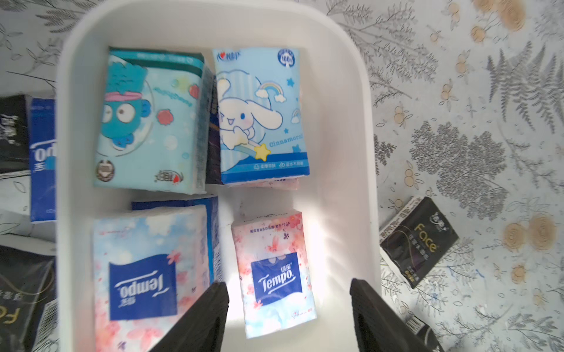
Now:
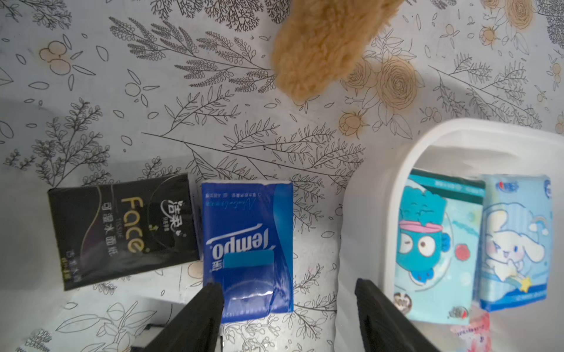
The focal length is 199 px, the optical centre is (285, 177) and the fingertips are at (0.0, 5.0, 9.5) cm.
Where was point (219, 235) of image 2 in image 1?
[42, 141]
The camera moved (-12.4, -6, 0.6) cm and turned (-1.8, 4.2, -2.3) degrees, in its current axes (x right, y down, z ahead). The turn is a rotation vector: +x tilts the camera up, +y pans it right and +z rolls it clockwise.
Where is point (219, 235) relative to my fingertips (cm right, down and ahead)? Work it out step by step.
Match in image 1: (42, 141)
Lens distortion: small
Without the rotation = (42, 141) rotated by (1.8, -4.2, 2.3) degrees = (2, 119)
Parallax in x = 2 - 219 = -217 px
Pixels from centre = 2 - 285 = -283 px
Depth = (focal length · move right - pixels from centre · move ahead) / parallax = (199 · (-12.4) - (-283) · 0.6) / (-217) = (-2467.6 - (-169.8)) / (-217) = -2297.8 / (-217) = 10.6 cm
Right of the camera ≈ -3.5 cm
Down from the camera ≈ 2.9 cm
From the fingertips = (right, down, depth) - fingertips = (-3.5, 2.9, 10.6) - (0.0, 5.0, 9.5) = (-3.5, -2.1, 1.1) cm
Between the fingers? no
